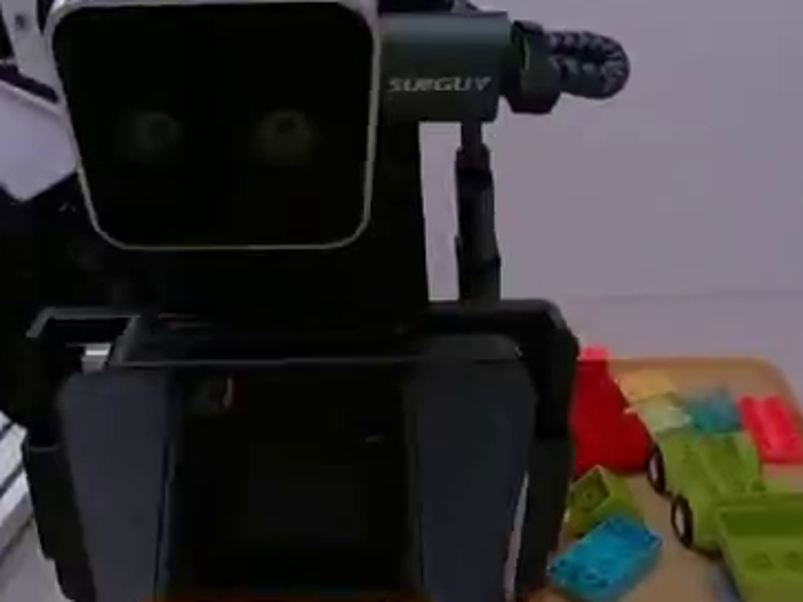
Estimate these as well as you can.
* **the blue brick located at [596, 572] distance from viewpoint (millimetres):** 467
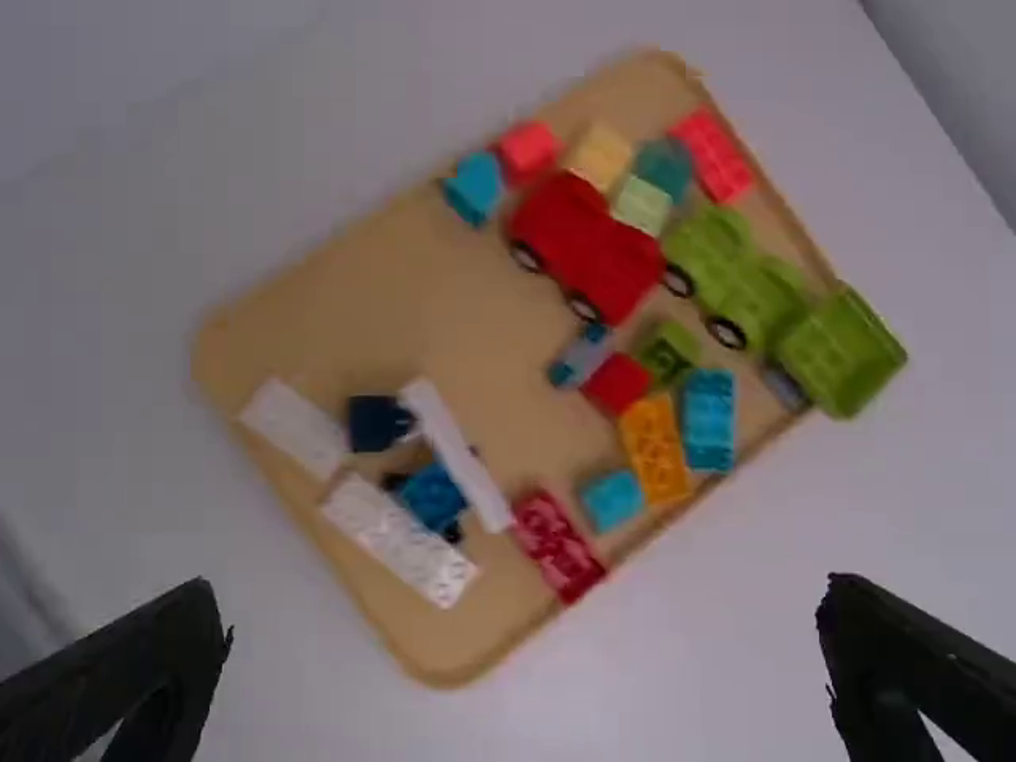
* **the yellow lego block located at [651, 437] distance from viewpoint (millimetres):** 383
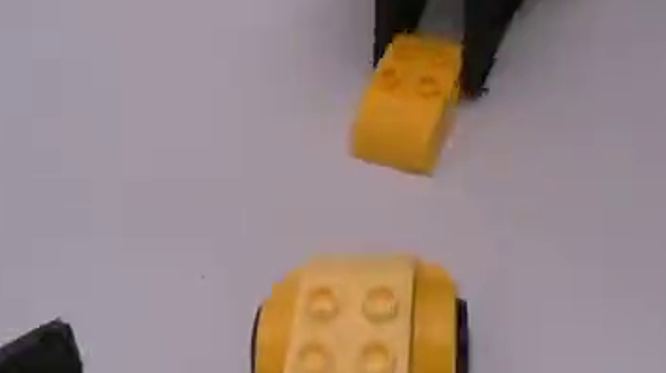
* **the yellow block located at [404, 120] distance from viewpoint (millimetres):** 271
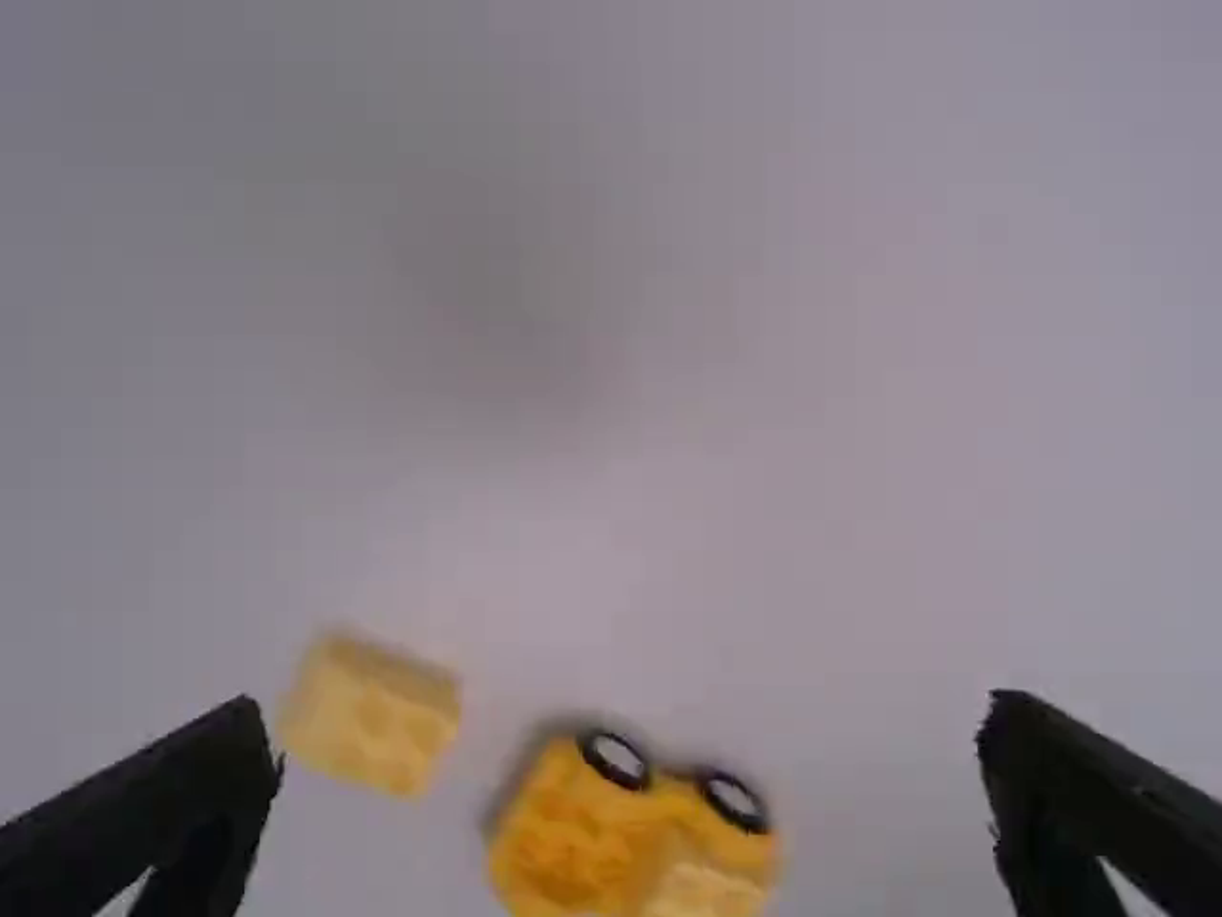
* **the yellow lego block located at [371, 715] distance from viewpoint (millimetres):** 219
